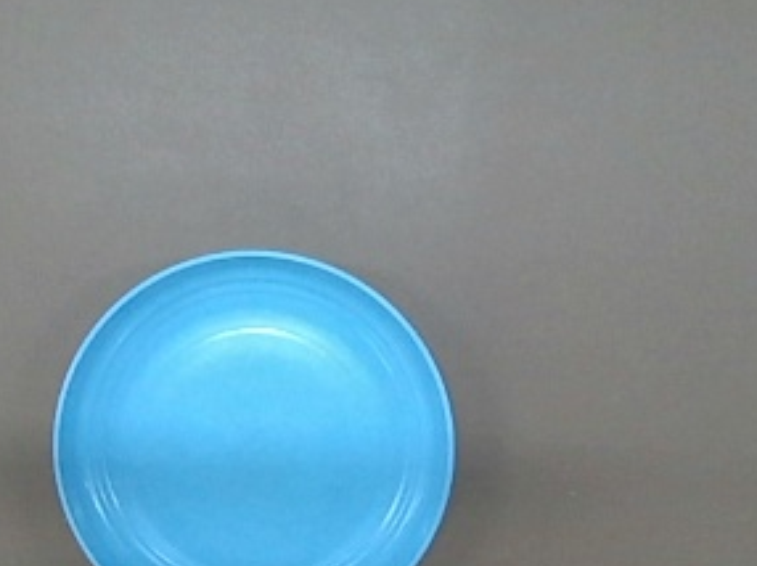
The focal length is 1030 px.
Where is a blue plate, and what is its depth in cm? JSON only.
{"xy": [255, 416], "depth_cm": 52.3}
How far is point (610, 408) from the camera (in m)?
0.525
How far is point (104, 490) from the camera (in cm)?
52.0
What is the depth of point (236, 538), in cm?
52.9
